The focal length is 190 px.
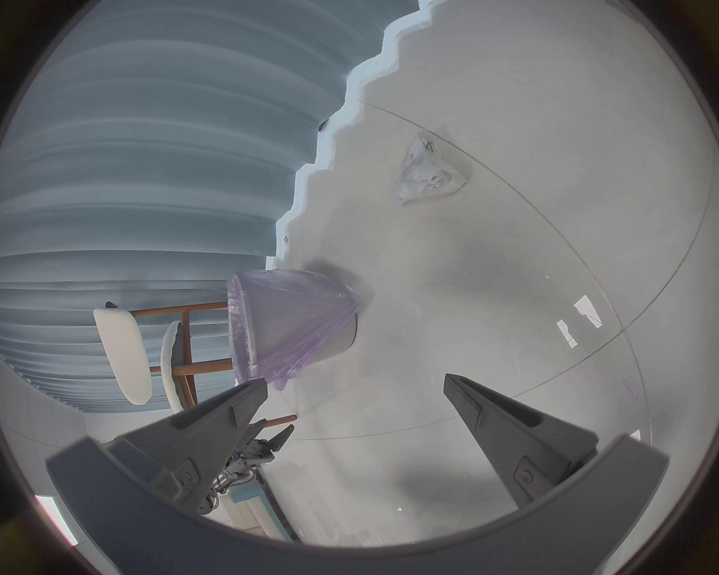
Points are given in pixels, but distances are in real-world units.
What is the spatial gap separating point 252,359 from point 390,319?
0.792ft

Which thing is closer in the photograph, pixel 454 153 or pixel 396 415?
pixel 454 153

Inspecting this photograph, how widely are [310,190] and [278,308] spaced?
0.46 metres

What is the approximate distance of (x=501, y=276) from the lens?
0.21 meters

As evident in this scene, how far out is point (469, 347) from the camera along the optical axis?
24.4 cm

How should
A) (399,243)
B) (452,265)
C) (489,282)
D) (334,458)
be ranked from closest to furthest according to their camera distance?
(489,282)
(452,265)
(399,243)
(334,458)

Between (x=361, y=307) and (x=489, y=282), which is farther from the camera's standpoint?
(x=361, y=307)

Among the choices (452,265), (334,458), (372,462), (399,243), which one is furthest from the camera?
(334,458)

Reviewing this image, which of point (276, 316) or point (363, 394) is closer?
point (276, 316)

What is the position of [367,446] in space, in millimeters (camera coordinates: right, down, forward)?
(21, 406, 409)

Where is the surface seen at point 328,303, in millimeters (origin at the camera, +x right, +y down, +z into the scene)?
(-53, 27, 336)

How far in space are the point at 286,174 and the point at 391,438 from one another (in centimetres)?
82.2

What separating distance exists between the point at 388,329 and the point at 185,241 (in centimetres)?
69.4

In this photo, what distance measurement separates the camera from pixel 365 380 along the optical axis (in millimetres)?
406

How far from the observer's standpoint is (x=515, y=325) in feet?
0.65

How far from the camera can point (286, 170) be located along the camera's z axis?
23.20 inches

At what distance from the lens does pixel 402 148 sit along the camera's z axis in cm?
32.3

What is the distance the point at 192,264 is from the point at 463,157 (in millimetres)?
908

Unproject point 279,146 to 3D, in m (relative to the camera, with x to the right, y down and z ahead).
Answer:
(-0.221, -0.391, 0.444)

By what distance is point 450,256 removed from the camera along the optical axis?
0.863ft

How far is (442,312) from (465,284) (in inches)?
2.13

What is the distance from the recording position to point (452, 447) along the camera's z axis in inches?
9.86

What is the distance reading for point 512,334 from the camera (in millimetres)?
201
